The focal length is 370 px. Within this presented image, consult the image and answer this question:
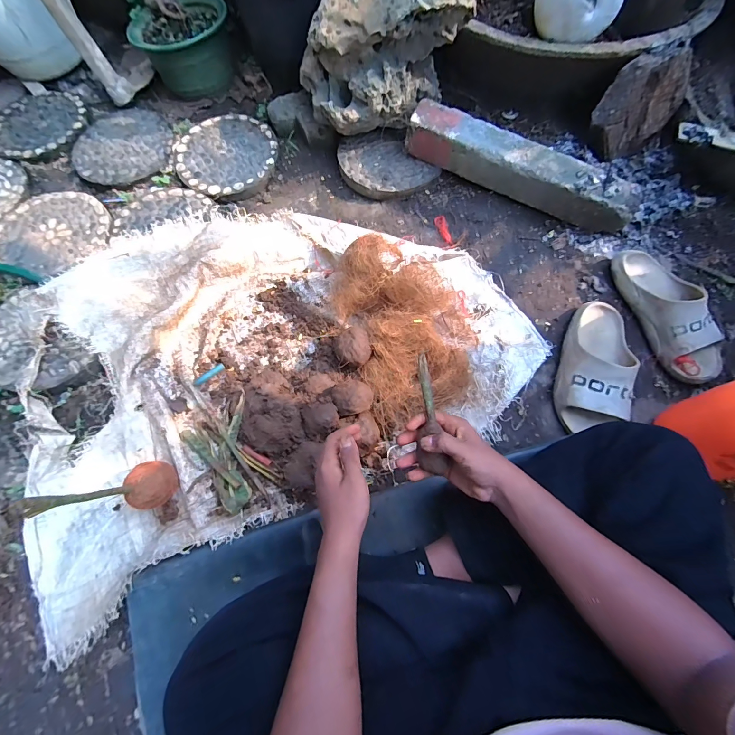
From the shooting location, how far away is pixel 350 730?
1.072 feet

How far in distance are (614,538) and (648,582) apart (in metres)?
0.051

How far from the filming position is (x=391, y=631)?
412 millimetres

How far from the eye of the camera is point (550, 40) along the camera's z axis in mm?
736

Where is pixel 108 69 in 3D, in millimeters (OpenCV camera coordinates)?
(-655, -752, 922)

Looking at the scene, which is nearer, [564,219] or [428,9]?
[428,9]

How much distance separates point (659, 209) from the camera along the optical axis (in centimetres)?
81.3

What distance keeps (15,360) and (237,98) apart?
0.836 meters

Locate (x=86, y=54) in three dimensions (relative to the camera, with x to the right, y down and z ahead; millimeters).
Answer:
(-681, -758, 885)

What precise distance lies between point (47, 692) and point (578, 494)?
0.770 meters

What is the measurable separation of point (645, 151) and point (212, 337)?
42.83 inches

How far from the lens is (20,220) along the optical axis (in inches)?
32.21

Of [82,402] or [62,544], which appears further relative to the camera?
[82,402]

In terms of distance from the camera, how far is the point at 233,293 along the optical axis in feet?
2.526

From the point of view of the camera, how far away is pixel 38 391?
2.169 feet

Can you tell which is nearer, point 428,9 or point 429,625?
point 429,625

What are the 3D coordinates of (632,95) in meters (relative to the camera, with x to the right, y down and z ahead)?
(0.543, -0.557, 0.749)

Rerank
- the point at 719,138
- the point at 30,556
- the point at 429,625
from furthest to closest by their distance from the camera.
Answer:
the point at 719,138, the point at 30,556, the point at 429,625

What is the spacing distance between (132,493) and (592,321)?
0.839 m

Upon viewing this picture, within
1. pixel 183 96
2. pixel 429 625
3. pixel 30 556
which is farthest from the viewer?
pixel 183 96

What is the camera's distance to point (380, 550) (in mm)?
583

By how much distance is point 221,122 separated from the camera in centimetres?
91.7

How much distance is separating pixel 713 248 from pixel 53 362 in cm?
135.4
